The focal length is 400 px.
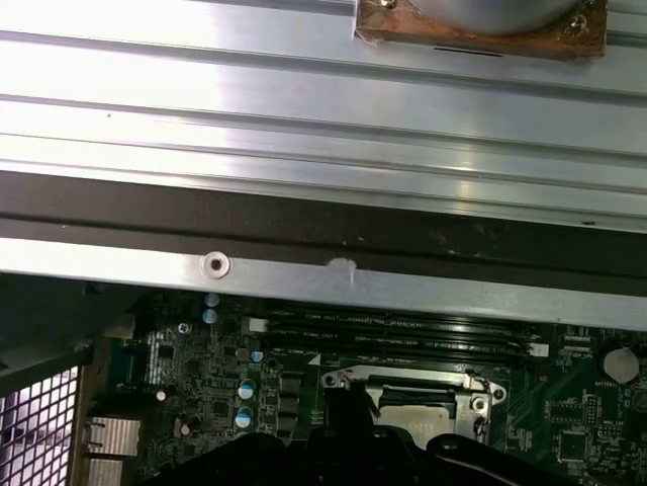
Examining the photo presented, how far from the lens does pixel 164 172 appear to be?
0.824 feet

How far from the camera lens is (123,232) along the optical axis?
7.3 cm

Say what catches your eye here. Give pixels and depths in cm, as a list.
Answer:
- cpu (429, 407): 21.3 cm
- case wall (302, 227): 7.3 cm
- table slats (254, 90): 25.1 cm

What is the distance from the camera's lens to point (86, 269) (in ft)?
0.239

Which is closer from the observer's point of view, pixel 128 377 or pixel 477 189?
pixel 128 377

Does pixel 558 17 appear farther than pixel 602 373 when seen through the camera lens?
Yes

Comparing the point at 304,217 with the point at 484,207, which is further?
the point at 484,207

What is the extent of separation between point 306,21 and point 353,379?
218 millimetres

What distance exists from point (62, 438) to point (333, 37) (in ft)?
0.847

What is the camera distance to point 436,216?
0.073 meters

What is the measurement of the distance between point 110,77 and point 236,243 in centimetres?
23.5

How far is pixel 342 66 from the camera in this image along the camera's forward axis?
0.253 meters

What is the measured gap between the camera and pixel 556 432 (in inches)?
8.74

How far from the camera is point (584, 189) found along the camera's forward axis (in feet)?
0.854

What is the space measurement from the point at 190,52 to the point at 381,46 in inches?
4.73

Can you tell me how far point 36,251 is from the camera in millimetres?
72

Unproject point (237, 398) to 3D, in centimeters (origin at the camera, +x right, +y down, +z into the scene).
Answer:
(-4.6, 8.2, 21.7)

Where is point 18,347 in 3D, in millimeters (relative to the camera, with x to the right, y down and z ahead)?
(-86, 28, 112)
